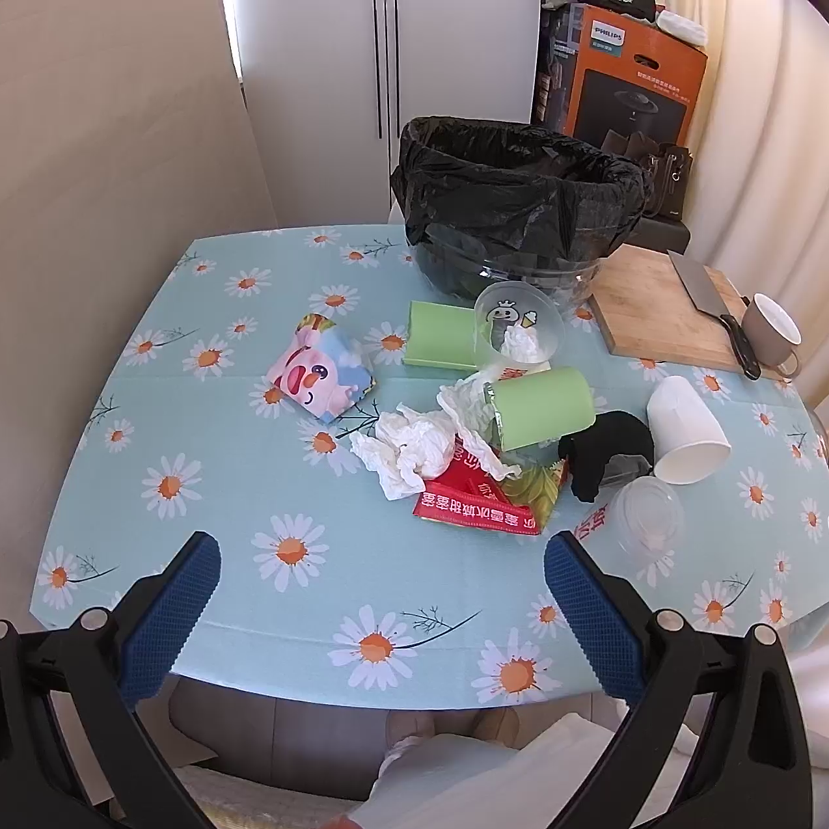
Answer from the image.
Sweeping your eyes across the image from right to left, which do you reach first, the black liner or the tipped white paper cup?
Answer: the tipped white paper cup
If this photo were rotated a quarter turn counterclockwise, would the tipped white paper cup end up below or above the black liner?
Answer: above
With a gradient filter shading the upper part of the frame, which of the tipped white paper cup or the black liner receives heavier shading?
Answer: the black liner
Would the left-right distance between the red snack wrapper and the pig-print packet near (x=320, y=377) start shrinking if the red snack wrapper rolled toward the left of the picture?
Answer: yes
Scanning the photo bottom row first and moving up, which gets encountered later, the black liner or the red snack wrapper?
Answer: the black liner
